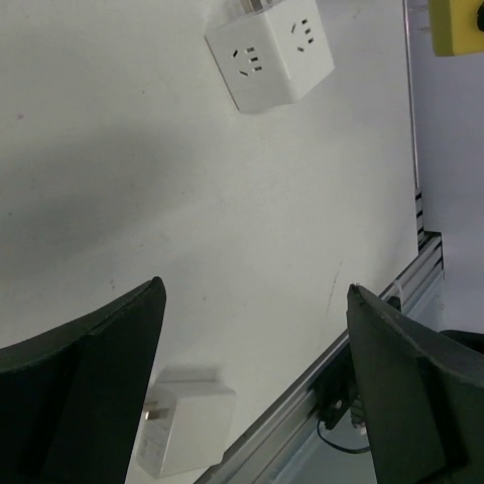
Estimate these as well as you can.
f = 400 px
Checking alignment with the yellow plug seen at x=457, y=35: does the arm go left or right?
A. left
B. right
B. right
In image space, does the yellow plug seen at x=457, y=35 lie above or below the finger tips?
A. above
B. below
A. above
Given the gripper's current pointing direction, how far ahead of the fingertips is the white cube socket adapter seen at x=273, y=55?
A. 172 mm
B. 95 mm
A. 172 mm
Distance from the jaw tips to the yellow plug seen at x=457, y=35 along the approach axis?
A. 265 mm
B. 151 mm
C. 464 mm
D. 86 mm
B. 151 mm
